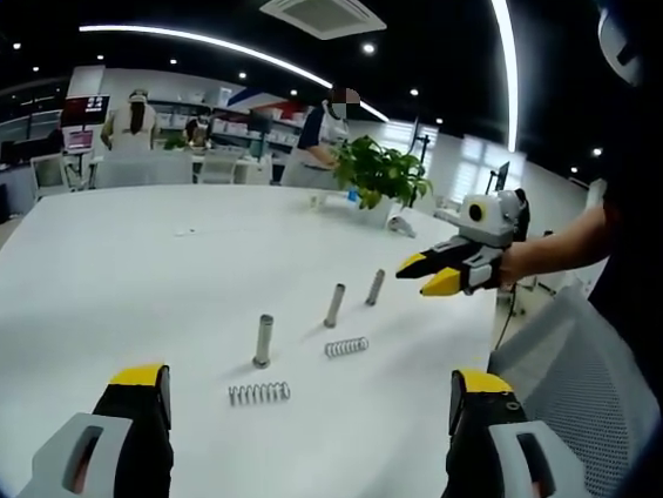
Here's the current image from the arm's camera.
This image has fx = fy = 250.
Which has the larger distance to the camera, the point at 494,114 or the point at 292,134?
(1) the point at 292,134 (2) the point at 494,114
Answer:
1
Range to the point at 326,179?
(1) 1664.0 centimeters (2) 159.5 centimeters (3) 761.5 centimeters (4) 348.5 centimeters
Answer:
2
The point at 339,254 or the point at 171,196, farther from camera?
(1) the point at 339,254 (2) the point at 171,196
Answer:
2
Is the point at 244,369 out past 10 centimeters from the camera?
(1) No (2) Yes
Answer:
2
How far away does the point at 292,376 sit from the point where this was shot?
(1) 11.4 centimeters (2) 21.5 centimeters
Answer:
2
